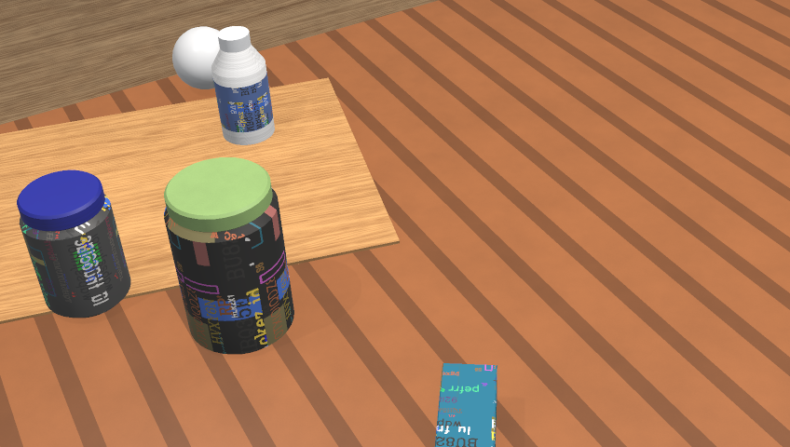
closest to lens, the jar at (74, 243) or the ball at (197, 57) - The jar
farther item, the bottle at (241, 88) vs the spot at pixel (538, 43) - The spot at pixel (538, 43)
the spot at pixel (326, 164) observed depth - 1005 mm
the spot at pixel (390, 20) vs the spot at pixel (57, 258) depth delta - 453 mm
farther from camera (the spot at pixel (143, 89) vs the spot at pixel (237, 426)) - The spot at pixel (143, 89)
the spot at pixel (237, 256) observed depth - 743 mm
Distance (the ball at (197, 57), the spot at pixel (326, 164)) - 200 mm
